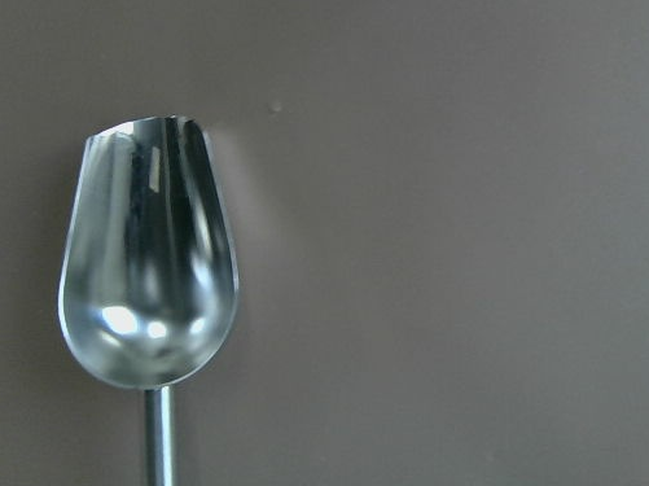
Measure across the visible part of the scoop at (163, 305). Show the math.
Real size ~ 9.5 cm
Endpoints: (60, 289), (234, 317)
Size in pixels = sqrt((234 - 60)**2 + (317 - 289)**2) = 176 px
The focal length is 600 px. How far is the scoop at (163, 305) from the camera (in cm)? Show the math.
Depth = focal length * real size / size in pixels = 600 * 9.5 / 176 = 32.4 cm
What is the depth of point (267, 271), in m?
0.348
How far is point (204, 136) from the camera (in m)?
0.338
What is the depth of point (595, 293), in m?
0.331
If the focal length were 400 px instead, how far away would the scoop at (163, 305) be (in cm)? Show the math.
Depth = focal length * real size / size in pixels = 400 * 9.5 / 176 = 21.6 cm
